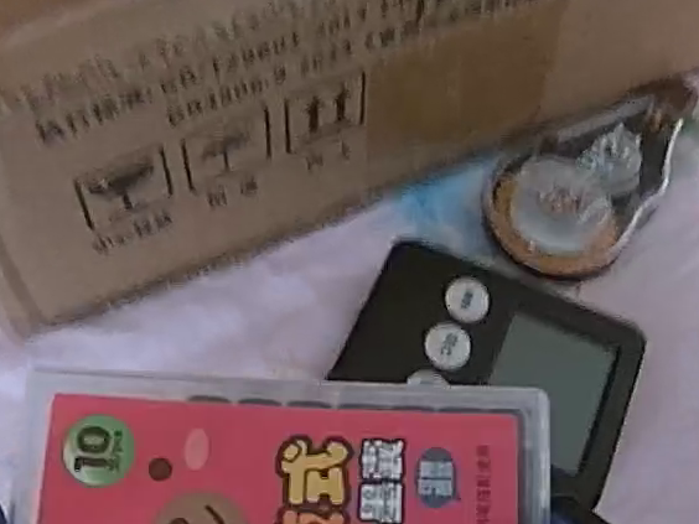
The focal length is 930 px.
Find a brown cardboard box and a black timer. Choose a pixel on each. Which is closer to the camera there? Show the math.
Brown cardboard box: pixel (58, 103), depth ≈ 16.5 cm
Black timer: pixel (444, 321), depth ≈ 21.6 cm
Compare the depths: 16.5 < 21.6
Closer: brown cardboard box
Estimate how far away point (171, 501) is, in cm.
14.0
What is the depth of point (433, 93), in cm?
21.5
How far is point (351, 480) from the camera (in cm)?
13.9
